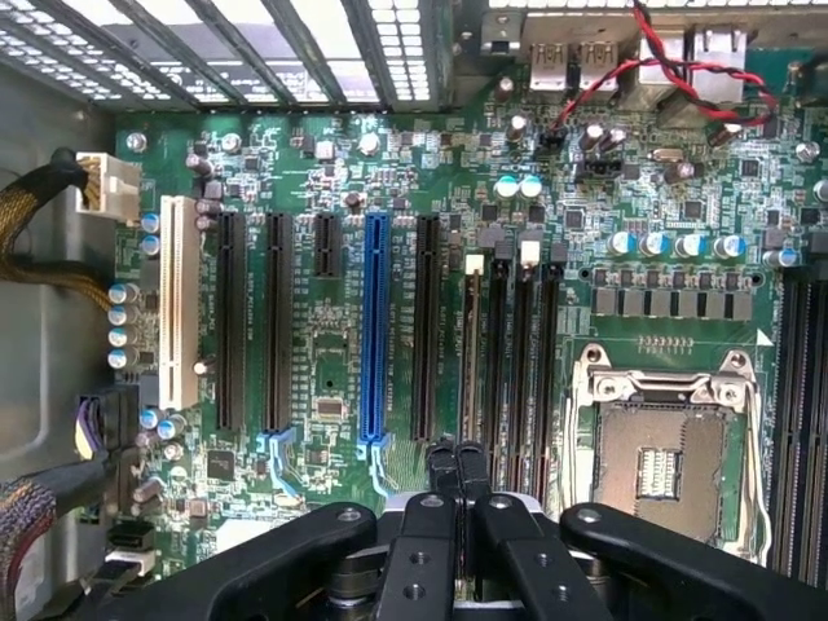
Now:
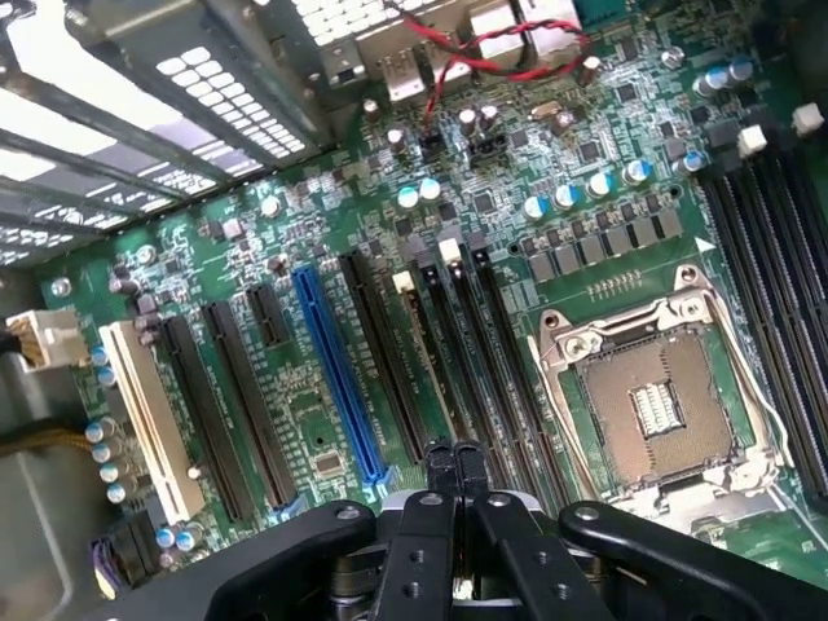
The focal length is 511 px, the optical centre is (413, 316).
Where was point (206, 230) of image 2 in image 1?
[298, 142]
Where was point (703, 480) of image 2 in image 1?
hidden
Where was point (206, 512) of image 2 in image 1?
[194, 410]
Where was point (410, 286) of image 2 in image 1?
[481, 271]
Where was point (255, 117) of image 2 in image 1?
[408, 50]
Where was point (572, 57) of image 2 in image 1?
[717, 114]
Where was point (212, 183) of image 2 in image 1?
[324, 98]
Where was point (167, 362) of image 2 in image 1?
[213, 254]
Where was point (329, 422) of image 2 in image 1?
[345, 369]
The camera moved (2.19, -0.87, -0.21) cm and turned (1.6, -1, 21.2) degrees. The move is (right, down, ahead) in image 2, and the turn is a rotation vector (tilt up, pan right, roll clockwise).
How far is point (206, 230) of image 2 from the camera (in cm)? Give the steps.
Match in image 1: (298, 142)
Lens distortion: small
With the camera's turn undone = (298, 142) rotated by (-1.6, 1, -21.2) degrees = (256, 209)
Shift in x = 256 - 206 = 50 px
Pixels from centre = 256 - 413 = -157 px
Depth = (focal length · move right - pixels from centre · move ahead) / shift = (511 · 2.19 - (-157) · (-0.21)) / 50 = (1119.09 - 32.97) / 50 = 1086.12 / 50 = 21.7 cm
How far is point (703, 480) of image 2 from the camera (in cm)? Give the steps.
Match in image 1: hidden, so can't triangulate
Depth ≈ 20.2 cm
